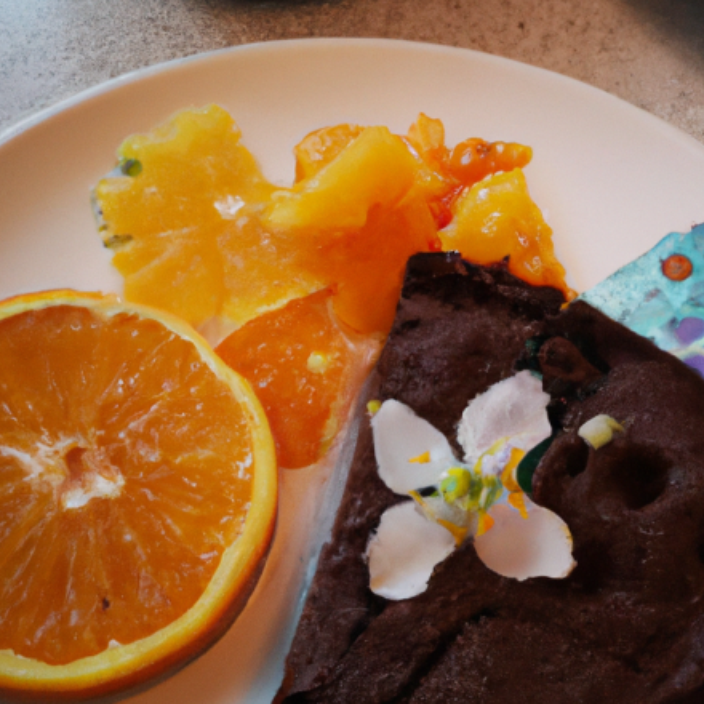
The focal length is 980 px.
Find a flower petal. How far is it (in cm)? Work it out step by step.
Location: (405, 552)
Opposite edges: (384, 597), (423, 516)
Size in pixels = √((423 - 384)² + (597 - 516)²) = 90 px
Real size ≈ 1.5 cm
Distance from the camera = focal length × real size / size in pixels = 980 × 1.5 / 90 = 16.3 cm
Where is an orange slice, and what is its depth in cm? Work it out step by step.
Location: (301, 373)
Opposite edges: (292, 301), (312, 463)
Size in pixels = √((312 - 292)² + (463 - 301)²) = 163 px
Real size ≈ 3.4 cm
Distance from the camera = focal length × real size / size in pixels = 980 × 3.4 / 163 = 20.4 cm
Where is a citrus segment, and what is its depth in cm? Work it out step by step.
Location: (196, 223)
Opposite edges: (148, 133), (248, 319)
Size in pixels = √((248 - 148)² + (319 - 133)²) = 211 px
Real size ≈ 4.5 cm
Distance from the camera = focal length × real size / size in pixels = 980 × 4.5 / 211 = 20.9 cm
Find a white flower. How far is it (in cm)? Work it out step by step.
Location: (464, 492)
Opposite edges: (388, 597), (540, 381)
Size in pixels = √((540 - 388)² + (597 - 381)²) = 264 px
Real size ≈ 4.4 cm
Distance from the camera = focal length × real size / size in pixels = 980 × 4.4 / 264 = 16.3 cm
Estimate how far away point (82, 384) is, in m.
0.18
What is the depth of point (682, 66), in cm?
27.2
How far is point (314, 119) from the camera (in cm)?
22.8
